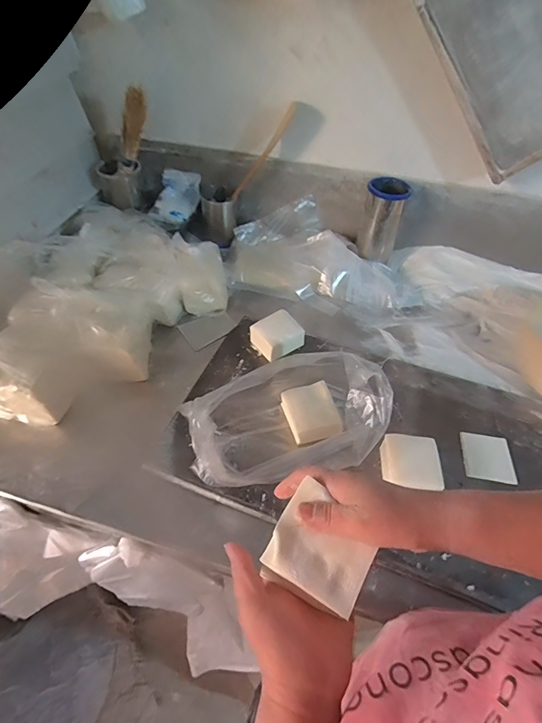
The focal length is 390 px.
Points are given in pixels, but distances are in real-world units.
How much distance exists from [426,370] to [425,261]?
356mm

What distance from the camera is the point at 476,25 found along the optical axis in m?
0.619

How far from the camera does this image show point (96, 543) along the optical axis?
632 mm

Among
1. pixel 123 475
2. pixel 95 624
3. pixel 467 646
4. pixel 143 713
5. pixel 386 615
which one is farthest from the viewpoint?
pixel 95 624

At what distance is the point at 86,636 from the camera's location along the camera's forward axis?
3.701 ft

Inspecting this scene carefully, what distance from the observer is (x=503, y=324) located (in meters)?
0.880

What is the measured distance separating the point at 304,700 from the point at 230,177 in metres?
1.012

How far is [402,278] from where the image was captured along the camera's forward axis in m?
0.974

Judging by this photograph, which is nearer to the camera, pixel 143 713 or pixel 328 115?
pixel 328 115

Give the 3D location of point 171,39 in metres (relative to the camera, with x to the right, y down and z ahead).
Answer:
(-0.201, -0.652, 0.791)

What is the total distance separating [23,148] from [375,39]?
72.0cm

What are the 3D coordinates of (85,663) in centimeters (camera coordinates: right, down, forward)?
(-51.0, 83.0, 107.4)

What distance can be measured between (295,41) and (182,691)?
155.2cm

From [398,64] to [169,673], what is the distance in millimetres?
1522

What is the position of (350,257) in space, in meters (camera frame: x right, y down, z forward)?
(0.186, -0.241, 0.906)

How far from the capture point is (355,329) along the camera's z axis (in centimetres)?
86.2

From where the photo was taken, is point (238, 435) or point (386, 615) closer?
point (386, 615)

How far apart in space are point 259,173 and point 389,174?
307 millimetres

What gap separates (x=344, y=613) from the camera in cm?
29.4

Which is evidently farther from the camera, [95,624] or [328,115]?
[95,624]

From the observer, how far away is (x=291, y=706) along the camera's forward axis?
0.262 meters

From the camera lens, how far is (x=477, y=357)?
80.6cm

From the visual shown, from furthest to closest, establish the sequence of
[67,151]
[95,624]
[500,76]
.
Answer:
[95,624] → [67,151] → [500,76]
